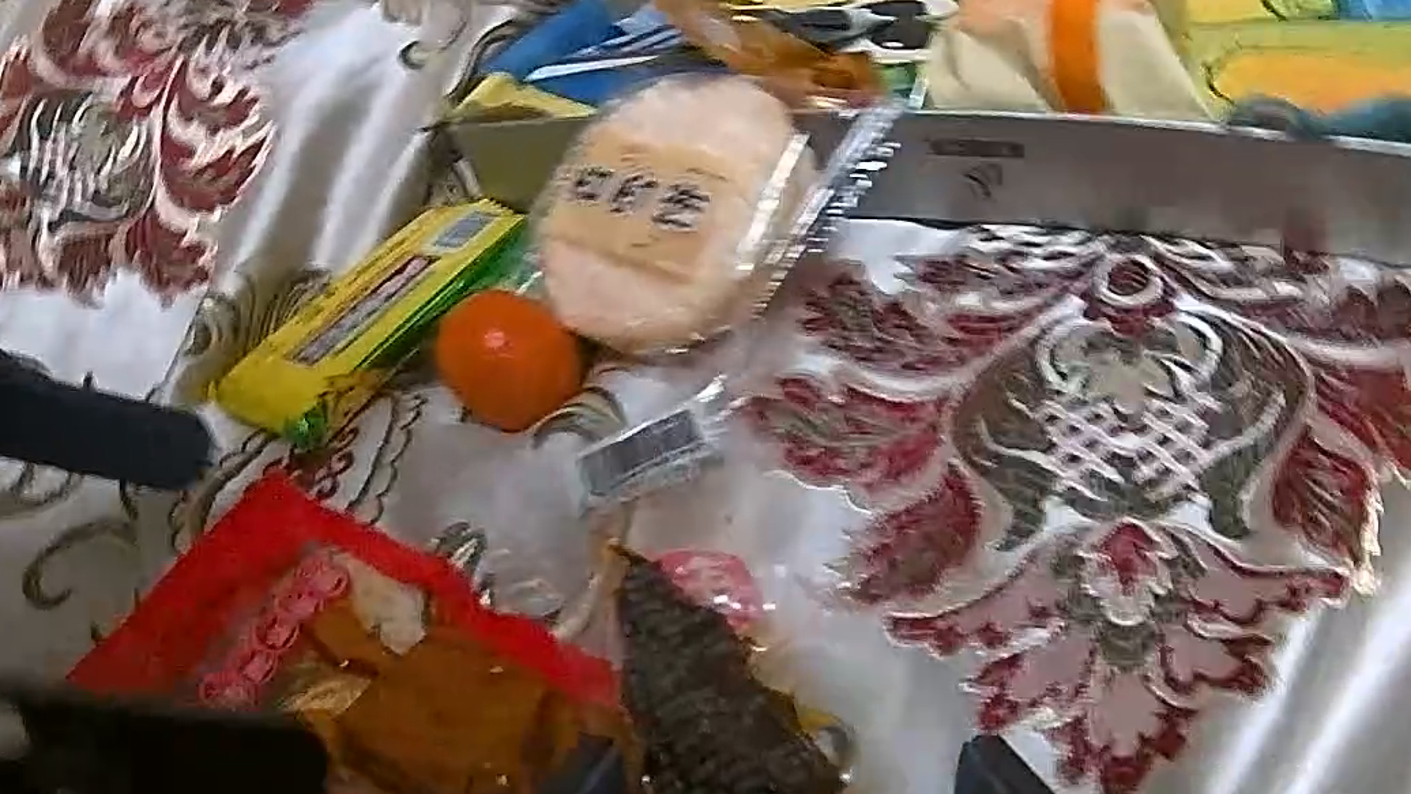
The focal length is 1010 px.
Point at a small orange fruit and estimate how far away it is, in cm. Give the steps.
Position in the image: (508, 361)
Edges: (455, 398), (554, 319)
Size in pixels = √((554 − 455)² + (398 − 319)²) = 127 px
Real size ≈ 3.0 cm
Depth = focal length × real size / size in pixels = 1010 × 3.0 / 127 = 23.9 cm
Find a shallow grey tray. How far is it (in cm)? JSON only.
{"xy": [1261, 188], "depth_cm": 21.3}
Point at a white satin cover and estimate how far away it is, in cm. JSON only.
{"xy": [1261, 665], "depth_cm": 16.5}
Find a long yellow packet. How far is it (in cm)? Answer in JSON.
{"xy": [362, 324], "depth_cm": 25.3}
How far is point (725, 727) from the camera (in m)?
0.141
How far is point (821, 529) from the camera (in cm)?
20.1
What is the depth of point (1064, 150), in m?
0.224
